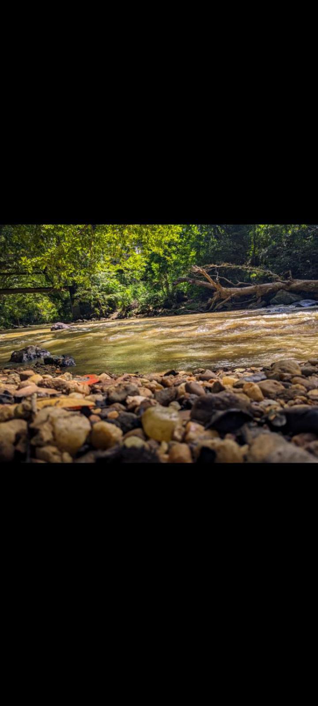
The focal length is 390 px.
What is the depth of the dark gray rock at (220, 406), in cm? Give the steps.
Opposite edges: (190, 414), (247, 398)
Actual span ~ 9.2 cm
Apparent span = sqrt((247 - 190)**2 + (414 - 398)**2) = 59 px
Distance from the camera = focal length * actual span / apparent span = 390 * 9.2 / 59 = 60.8 cm
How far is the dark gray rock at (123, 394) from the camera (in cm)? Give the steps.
Opposite edges: (109, 400), (137, 387)
Actual span ~ 6.2 cm
Apparent span = sqrt((137 - 109)**2 + (400 - 387)**2) = 31 px
Distance from the camera = focal length * actual span / apparent span = 390 * 6.2 / 31 = 78.0 cm
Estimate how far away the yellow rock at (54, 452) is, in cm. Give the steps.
Opposite edges: (35, 456), (71, 456)
Actual span ~ 4.9 cm
Apparent span = 71 - 35 = 36 px
Distance from the camera = focal length * actual span / apparent span = 390 * 4.9 / 36 = 53.1 cm
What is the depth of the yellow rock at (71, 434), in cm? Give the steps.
Opposite edges: (71, 414), (71, 455)
Actual span ~ 5.8 cm
Apparent span = 455 - 414 = 41 px
Distance from the camera = focal length * actual span / apparent span = 390 * 5.8 / 41 = 55.2 cm
